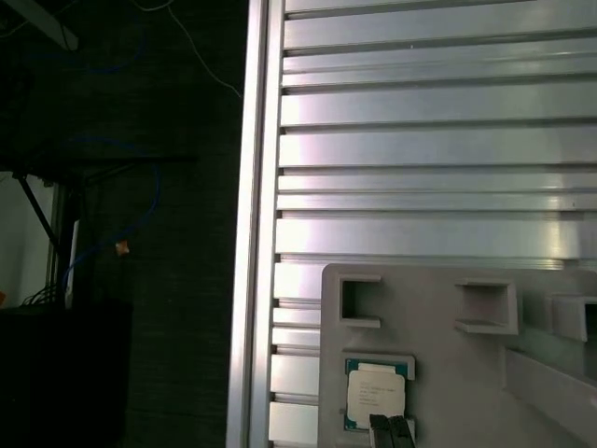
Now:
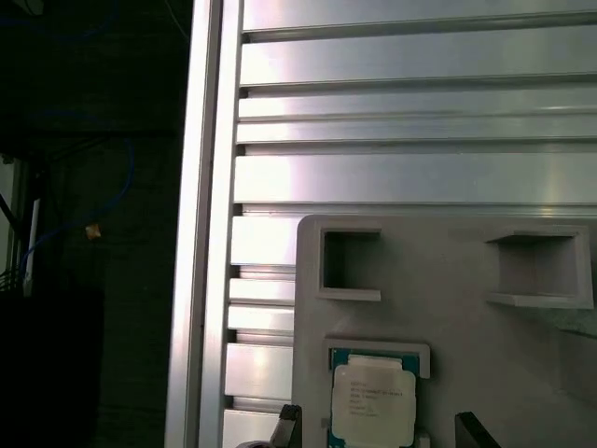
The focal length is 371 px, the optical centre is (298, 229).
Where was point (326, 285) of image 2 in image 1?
[343, 316]
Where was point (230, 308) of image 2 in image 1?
[274, 329]
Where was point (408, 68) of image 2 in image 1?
[401, 156]
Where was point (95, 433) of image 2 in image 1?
[124, 434]
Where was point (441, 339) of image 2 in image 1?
[425, 352]
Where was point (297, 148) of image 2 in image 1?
[320, 214]
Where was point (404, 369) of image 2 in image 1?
[396, 373]
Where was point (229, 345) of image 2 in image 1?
[272, 356]
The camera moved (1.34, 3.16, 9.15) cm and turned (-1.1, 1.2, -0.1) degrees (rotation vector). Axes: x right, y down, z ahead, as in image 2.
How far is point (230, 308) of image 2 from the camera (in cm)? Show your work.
In image 1: (274, 329)
Lens distortion: small
Corrected for the turn = (274, 329) rotated by (1.1, -1.2, 0.1) degrees = (266, 322)
Shift in x = 266 - 230 = 36 px
Pixels from centre = 266 - 298 = -32 px
Depth = (focal length · move right - pixels from centre · move ahead) / shift = (371 · 1.34 - (-32) · 9.15) / 36 = (497.14 - (-292.8)) / 36 = 789.94 / 36 = 21.9 cm
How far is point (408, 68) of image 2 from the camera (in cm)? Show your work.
In image 1: (401, 156)
Lens distortion: small
Corrected for the turn = (401, 156) rotated by (1.1, -1.2, 0.1) degrees = (393, 149)
Shift in y = 149 - 68 = 81 px
Pixels from centre = 149 - 229 = -80 px
Depth = (focal length · move down - pixels from centre · move ahead) / shift = (371 · 3.16 - (-80) · 9.15) / 81 = (1172.36 - (-732)) / 81 = 1904.36 / 81 = 23.5 cm
